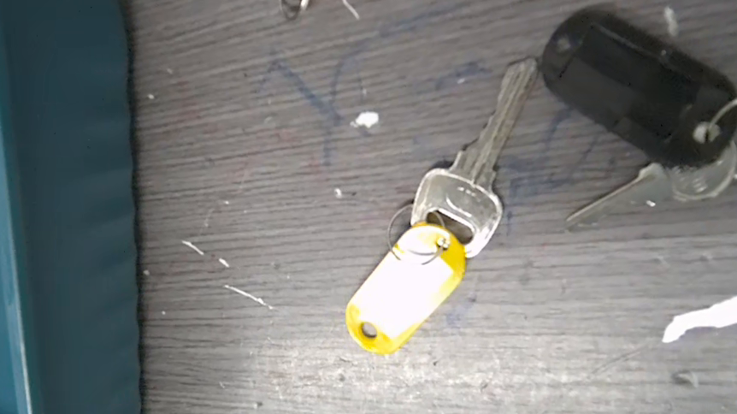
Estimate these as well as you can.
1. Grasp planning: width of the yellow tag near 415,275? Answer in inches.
Approximately 0.9 inches
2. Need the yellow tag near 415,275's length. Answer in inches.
Approximately 1.9 inches
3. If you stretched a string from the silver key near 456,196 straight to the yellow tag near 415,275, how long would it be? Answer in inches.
Approximately 1.0 inches
